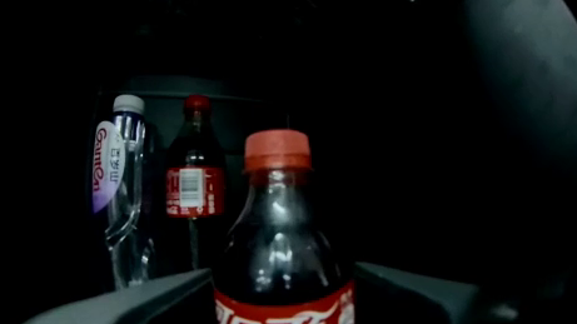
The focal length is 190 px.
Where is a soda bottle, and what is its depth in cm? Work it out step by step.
Location: (195, 158)
Edge pixels: (166, 183), (224, 184)
Size in pixels = sqrt((224 - 166)^2 + (184 - 183)^2) = 58 px
Actual size: about 6.3 cm
Depth = focal length * actual size / size in pixels = 190 * 6.3 / 58 = 20.6 cm
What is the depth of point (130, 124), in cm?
16.4
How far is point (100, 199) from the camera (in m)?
0.149
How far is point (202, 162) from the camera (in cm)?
20.0
